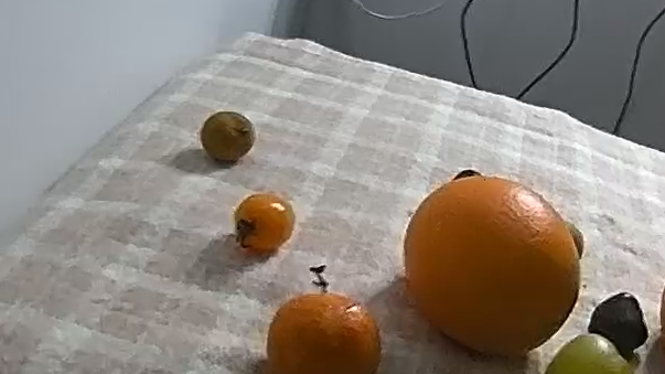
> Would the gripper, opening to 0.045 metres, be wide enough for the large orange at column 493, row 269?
No.
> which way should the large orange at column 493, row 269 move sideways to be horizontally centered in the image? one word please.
Left.
